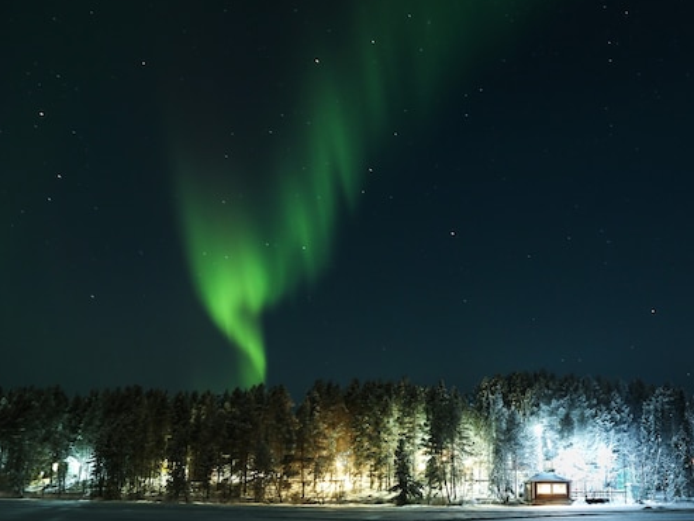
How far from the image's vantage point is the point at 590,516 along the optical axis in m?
67.2

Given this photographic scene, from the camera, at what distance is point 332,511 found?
7342 centimetres

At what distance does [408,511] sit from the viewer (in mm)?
75740

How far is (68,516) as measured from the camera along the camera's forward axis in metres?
63.9

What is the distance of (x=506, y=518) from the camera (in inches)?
2491

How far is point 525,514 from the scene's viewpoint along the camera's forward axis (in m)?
70.0

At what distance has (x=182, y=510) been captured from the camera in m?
79.2
